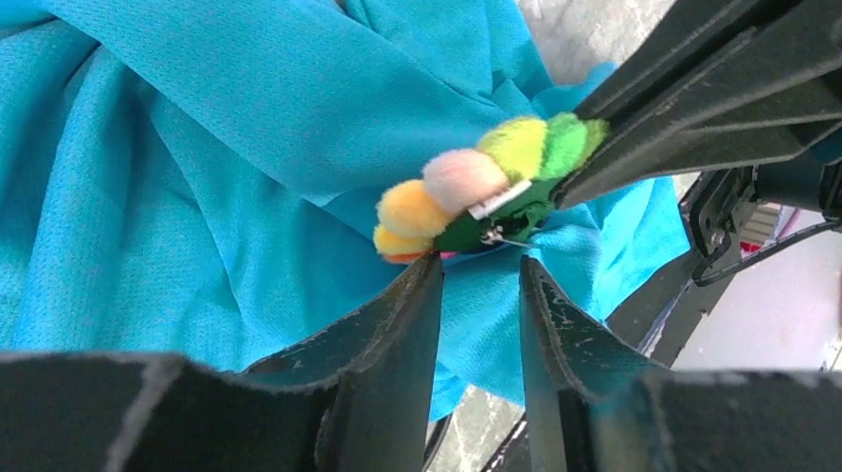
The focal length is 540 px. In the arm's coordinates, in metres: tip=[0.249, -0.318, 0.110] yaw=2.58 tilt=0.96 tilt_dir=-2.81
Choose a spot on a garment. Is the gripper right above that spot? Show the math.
Garment: pixel (208, 112)
Spot straight below the gripper: (382, 229)
Gap right in the image ≈ -0.054 m
Gap up in the image ≈ 0.043 m
Image right, in the arm's axes = (cos(yaw), sin(yaw)) = (cos(2.58), sin(2.58)) = (-0.846, 0.533)
Image up, in the arm's axes = (-sin(yaw), cos(yaw)) = (-0.533, -0.846)
Move = gap right · image right + gap up · image up = -0.054 · (-0.846, 0.533) + 0.043 · (-0.533, -0.846) = (0.023, -0.065) m
New position = tip + move = (0.249, -0.318) + (0.023, -0.065) = (0.272, -0.383) m
Length of the move = √(0.023² + (-0.065)²) = 0.069 m
Lined up (within 0.02 m)? 0.069 ≥ 0.02, so no
